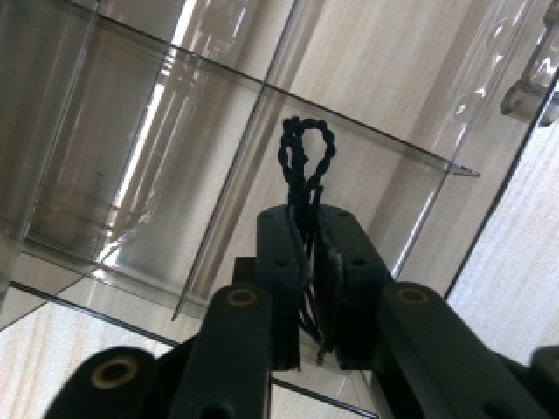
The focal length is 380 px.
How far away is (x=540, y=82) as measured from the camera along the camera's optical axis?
0.100 m

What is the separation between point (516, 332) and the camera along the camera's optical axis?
0.132 metres

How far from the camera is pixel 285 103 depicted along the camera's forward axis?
121 millimetres

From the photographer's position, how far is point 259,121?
4.82 inches

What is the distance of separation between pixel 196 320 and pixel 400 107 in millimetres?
100

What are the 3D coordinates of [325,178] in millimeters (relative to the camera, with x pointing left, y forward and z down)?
(-15, 121, -10)

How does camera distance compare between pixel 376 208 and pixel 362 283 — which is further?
pixel 376 208

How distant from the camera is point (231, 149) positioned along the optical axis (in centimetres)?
12.4

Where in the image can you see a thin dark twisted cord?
(304, 161)

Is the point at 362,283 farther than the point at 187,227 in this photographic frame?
No

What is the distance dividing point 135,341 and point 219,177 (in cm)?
6.7

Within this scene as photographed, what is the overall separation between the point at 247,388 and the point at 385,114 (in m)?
0.097

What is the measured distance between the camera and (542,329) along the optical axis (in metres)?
0.132

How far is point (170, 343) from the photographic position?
135 millimetres

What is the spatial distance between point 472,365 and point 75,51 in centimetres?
13.0

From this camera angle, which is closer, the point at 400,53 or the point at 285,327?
the point at 285,327

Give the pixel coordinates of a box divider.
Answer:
[357, 131]

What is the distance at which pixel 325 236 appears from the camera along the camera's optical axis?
0.089 m

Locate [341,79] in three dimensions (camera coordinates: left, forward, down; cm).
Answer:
(-2.0, 12.0, -4.1)
